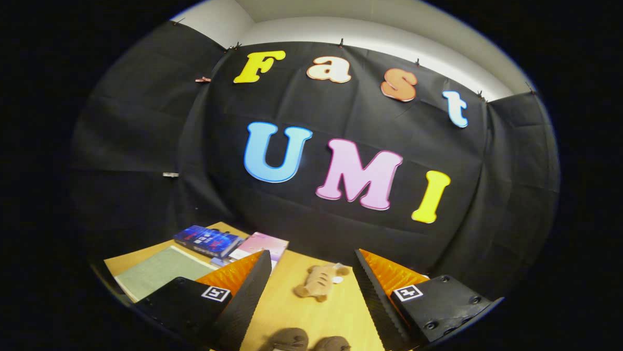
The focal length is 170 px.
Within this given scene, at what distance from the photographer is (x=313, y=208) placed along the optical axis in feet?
2.683

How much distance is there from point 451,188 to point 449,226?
9.87 inches

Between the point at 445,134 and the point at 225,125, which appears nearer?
the point at 445,134

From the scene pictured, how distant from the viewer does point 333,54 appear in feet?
2.567

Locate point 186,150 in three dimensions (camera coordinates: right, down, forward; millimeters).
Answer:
(-844, -206, 922)

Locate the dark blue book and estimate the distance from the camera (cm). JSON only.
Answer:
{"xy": [207, 240], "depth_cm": 56.6}

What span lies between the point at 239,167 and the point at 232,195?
192mm

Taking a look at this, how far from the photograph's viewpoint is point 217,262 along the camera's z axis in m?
0.477

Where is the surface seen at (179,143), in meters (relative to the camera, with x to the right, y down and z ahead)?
(-0.902, -0.258, 0.894)

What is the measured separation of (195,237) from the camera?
1.876ft

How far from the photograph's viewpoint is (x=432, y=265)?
2.298 ft

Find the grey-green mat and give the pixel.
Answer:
(157, 273)

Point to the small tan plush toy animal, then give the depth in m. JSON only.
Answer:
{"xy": [321, 281], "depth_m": 0.460}

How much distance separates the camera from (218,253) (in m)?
0.500

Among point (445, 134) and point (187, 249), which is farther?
point (445, 134)

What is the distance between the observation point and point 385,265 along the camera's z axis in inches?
3.87

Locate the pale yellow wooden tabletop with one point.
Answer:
(311,314)

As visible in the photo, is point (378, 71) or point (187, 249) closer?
point (187, 249)

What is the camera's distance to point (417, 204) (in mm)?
727

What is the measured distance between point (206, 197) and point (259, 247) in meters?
0.631

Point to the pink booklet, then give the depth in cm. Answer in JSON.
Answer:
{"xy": [262, 244], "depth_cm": 60.7}

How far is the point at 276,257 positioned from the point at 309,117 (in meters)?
0.730
